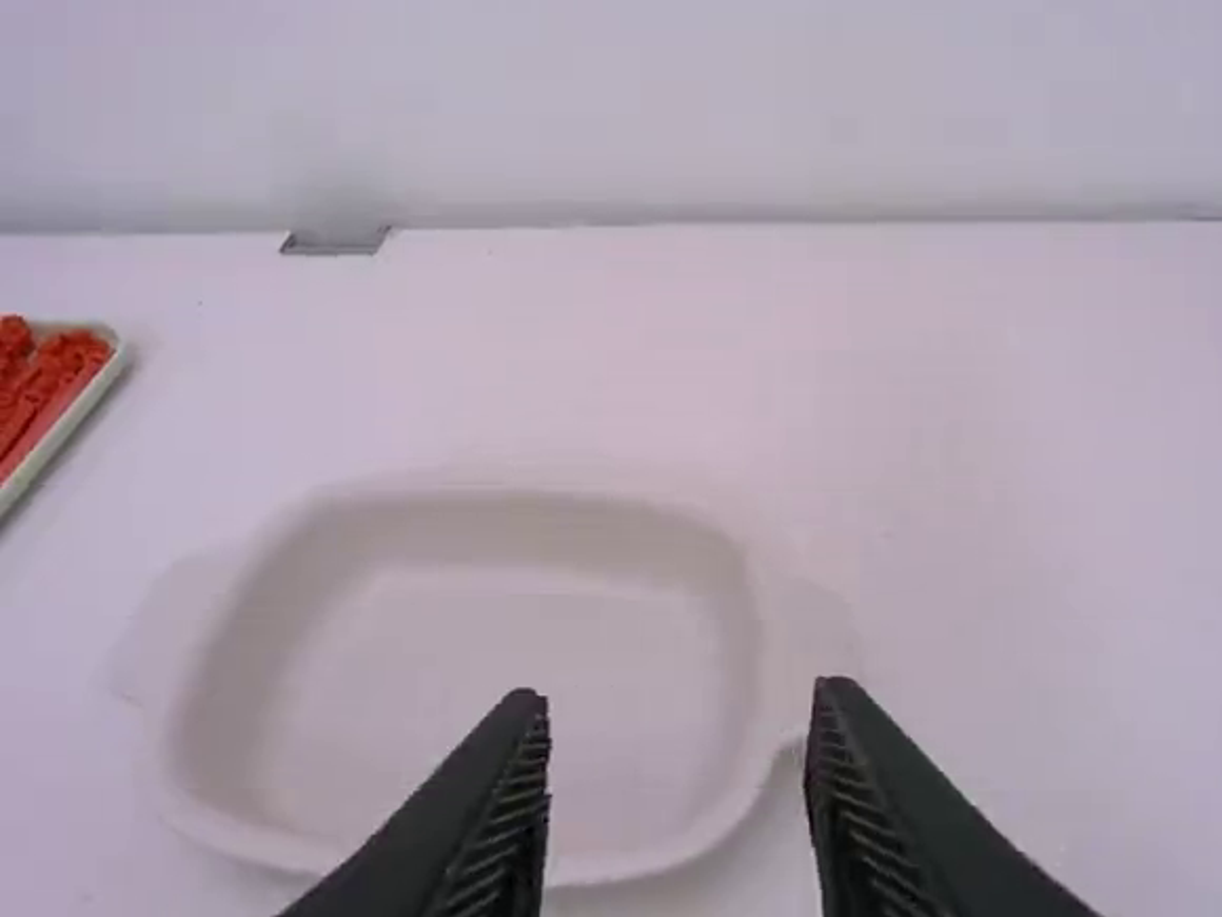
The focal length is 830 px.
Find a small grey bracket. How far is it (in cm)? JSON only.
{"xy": [306, 239], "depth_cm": 54.3}
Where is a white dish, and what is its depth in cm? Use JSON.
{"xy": [340, 654], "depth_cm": 30.7}
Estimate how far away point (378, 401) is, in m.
0.417
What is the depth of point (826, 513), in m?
0.356
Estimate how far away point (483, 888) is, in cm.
6.7
